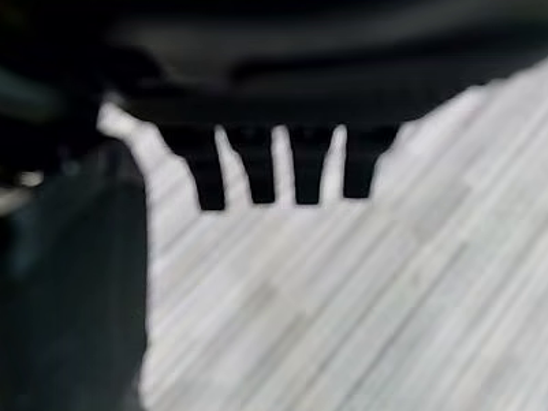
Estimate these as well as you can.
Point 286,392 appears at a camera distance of 23 inches.
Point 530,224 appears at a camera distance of 26 inches.
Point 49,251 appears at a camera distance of 3 inches.
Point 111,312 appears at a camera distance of 4 inches.
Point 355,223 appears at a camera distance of 27 inches.
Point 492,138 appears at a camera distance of 29 inches.
